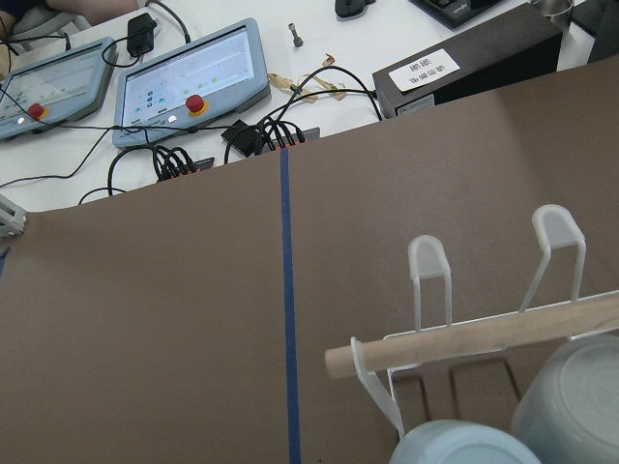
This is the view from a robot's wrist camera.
The estimated depth of pixel 44,173 from the camera is 85.0 centimetres.
In camera coordinates, pixel 560,232 has a depth of 22.7 centimetres.
A straight line from pixel 44,173 to pixel 147,292 would be 51.5 centimetres long.
Pixel 147,292 is at a depth of 49.2 centimetres.
A string stretched from pixel 560,232 to pixel 356,310 would measure 21.2 centimetres.
Between pixel 550,203 and pixel 9,94, the one more in the foreground is pixel 550,203.
From where the picture was taken, pixel 356,310 is about 40.8 centimetres away.
